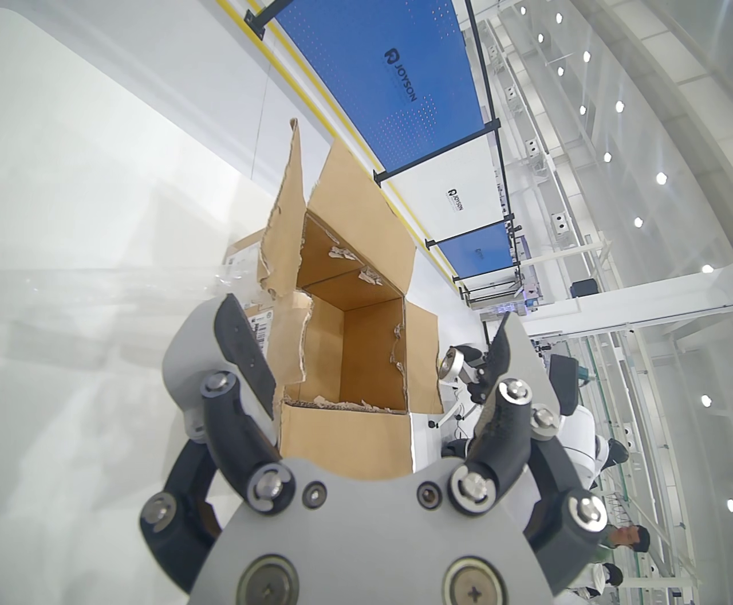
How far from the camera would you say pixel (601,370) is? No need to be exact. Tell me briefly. Roughly 5.5 metres.
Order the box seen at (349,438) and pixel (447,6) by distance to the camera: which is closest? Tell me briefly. the box seen at (349,438)
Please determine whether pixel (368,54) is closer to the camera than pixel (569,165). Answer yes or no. Yes.
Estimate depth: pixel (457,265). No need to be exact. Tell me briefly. Roughly 4.2 metres.
